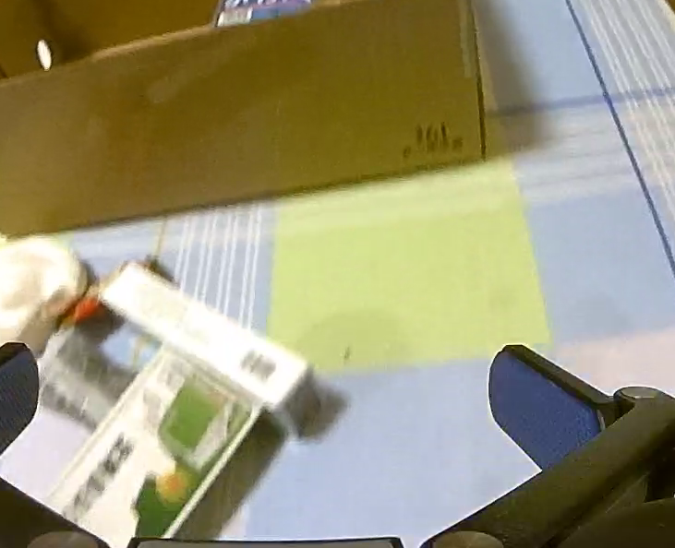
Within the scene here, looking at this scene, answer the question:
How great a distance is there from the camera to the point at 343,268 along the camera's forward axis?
383 mm

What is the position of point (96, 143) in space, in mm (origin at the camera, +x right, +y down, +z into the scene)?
(-137, -73, 373)

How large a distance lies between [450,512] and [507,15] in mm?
363

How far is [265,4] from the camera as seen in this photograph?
0.487 metres

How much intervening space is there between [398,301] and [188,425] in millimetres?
128

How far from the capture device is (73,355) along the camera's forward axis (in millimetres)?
347

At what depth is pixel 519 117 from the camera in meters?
0.423

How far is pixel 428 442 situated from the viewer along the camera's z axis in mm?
314

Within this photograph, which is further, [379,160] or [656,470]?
[379,160]

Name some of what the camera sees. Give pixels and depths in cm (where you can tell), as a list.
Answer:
- white-and-green carton [174, 402]: 30.0 cm
- open cardboard box [209, 109]: 35.9 cm
- white crumpled cloth [17, 290]: 36.5 cm
- blue packet [268, 4]

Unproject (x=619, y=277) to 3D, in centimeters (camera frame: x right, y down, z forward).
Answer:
(14.8, 0.5, 34.3)

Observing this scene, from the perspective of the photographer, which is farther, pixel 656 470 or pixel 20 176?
pixel 20 176

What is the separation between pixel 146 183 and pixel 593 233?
261mm

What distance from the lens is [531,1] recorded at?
490 mm

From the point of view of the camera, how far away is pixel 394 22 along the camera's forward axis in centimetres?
32.2

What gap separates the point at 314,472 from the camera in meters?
0.315

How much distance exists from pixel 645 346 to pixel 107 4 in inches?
18.61

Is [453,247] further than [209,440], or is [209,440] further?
[453,247]
